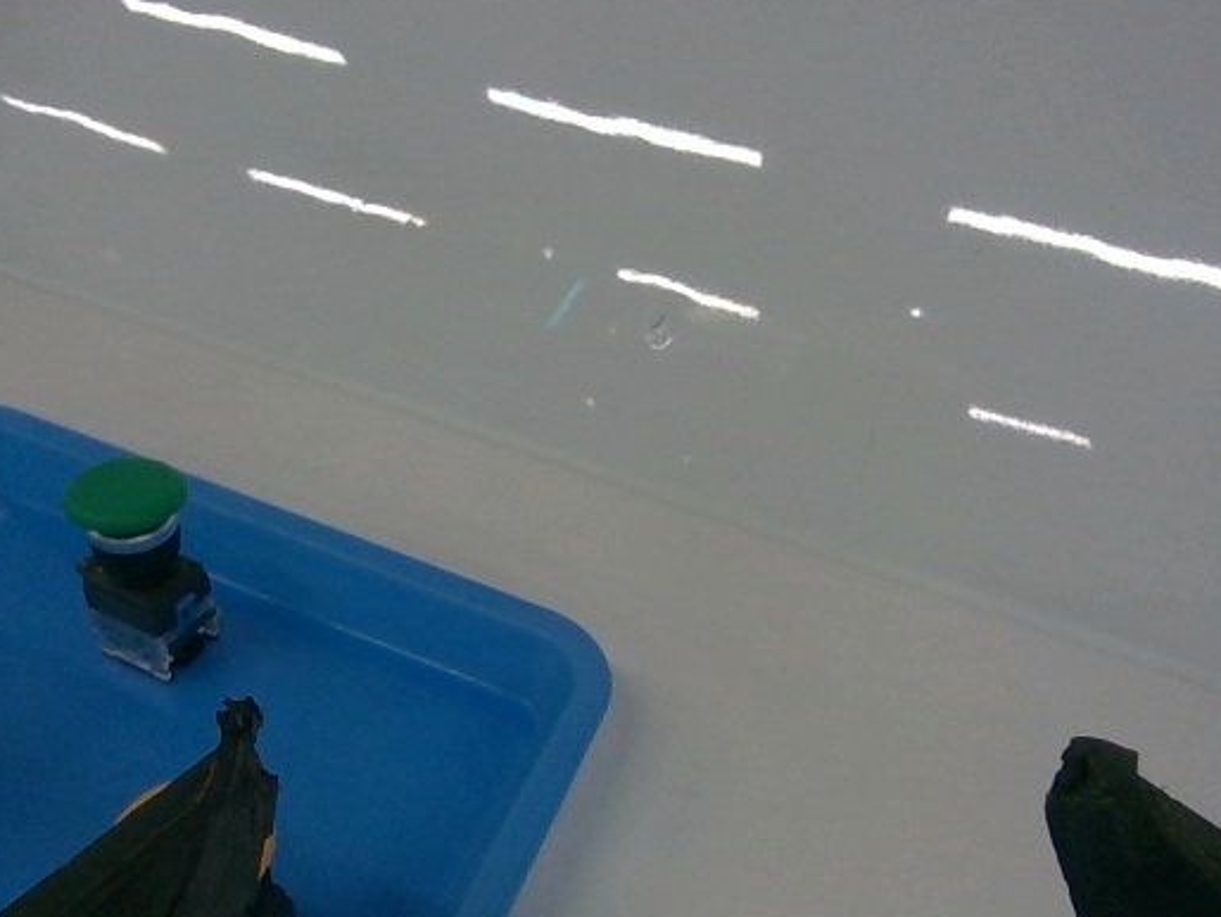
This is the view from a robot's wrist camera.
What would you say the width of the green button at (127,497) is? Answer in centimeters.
3.7 centimeters
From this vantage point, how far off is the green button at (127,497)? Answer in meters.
0.308 meters
